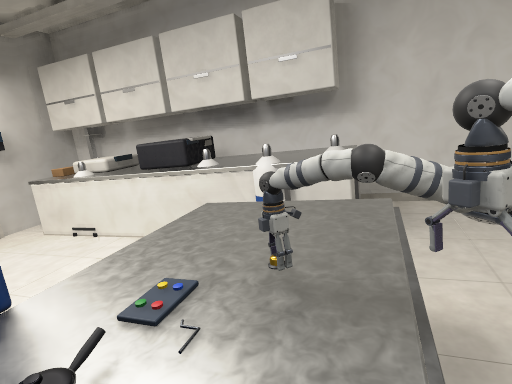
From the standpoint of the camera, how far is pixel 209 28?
13.412 feet

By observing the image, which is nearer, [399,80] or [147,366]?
[147,366]

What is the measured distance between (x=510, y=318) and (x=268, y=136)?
11.784 ft

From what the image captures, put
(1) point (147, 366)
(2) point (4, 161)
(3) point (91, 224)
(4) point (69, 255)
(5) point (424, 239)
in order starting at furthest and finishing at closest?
1. (2) point (4, 161)
2. (3) point (91, 224)
3. (4) point (69, 255)
4. (5) point (424, 239)
5. (1) point (147, 366)

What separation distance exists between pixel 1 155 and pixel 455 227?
6.49 m

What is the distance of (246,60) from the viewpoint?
13.997 ft

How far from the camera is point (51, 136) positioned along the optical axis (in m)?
5.74

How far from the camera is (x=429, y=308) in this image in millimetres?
1928

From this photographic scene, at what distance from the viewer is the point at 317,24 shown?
3620mm

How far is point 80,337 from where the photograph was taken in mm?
763

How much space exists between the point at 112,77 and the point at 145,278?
15.440 feet

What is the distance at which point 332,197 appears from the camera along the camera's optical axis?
303.1 cm

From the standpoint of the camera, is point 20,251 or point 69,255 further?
point 20,251

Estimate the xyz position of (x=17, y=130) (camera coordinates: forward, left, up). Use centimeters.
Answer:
(519.3, 404.0, 104.2)

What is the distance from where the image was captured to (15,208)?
512.2 centimetres

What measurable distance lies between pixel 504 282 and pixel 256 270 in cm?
205.9

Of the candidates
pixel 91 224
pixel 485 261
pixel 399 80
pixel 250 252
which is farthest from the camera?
pixel 91 224

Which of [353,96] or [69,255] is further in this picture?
[353,96]

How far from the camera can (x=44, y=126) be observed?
18.439 feet

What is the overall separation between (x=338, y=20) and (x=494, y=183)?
4.33 metres

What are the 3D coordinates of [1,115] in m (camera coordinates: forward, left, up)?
(4.979, 4.133, 1.242)

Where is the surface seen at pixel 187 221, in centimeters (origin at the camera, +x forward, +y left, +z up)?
(167.6, 37.4, -16.1)

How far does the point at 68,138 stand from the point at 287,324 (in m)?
6.68
